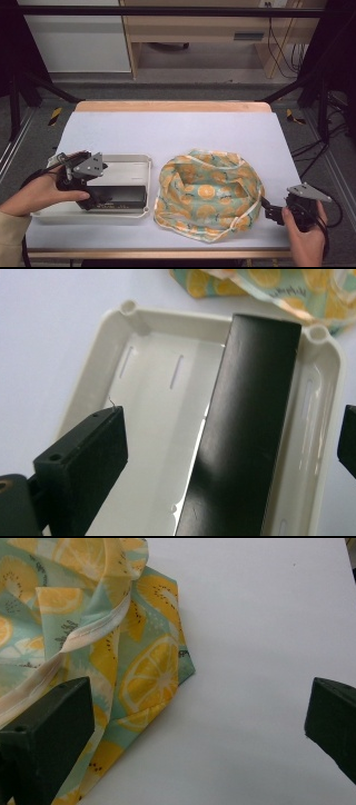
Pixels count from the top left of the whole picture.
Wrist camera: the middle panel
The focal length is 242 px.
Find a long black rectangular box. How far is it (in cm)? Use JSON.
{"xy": [246, 430], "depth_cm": 14.7}
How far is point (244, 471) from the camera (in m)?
0.142
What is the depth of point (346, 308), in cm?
20.6
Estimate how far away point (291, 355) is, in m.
0.154
